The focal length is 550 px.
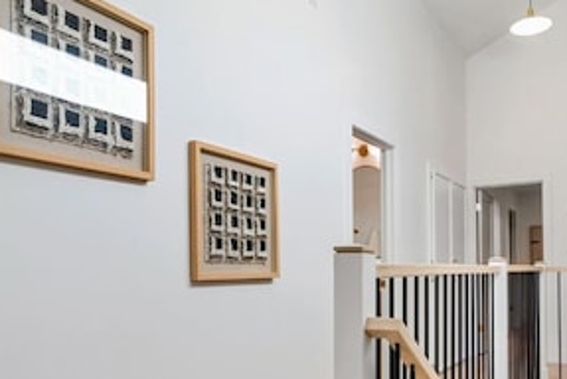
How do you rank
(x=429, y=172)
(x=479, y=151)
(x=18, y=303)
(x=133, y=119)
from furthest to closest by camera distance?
(x=479, y=151)
(x=429, y=172)
(x=133, y=119)
(x=18, y=303)

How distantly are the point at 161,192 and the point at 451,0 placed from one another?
14.6 feet

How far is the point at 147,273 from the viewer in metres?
2.31

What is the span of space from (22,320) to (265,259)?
4.51 feet

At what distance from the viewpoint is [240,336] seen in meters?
2.75

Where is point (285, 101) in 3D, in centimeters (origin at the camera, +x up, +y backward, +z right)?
(49, -335, 2)

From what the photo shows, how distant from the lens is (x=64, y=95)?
2.06 metres

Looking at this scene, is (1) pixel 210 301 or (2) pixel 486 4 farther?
(2) pixel 486 4

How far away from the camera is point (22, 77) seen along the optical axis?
195 cm

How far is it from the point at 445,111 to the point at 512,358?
3154 mm

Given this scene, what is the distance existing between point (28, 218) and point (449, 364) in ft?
6.25

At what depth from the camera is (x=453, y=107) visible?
6407 millimetres

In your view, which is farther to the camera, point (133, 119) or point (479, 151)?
point (479, 151)

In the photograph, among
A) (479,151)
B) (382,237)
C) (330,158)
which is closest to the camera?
(330,158)

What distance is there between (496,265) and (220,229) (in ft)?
6.03

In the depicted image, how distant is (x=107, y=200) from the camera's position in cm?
219

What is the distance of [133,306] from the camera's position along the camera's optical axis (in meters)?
2.22

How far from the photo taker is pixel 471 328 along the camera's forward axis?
2.84m

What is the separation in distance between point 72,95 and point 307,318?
186 centimetres

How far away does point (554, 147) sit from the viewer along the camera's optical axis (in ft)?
20.6

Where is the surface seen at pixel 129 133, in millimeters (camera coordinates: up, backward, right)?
(205, -2299, -605)

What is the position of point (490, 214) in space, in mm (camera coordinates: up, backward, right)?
(-350, -7171, 2772)

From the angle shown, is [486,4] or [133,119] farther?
[486,4]
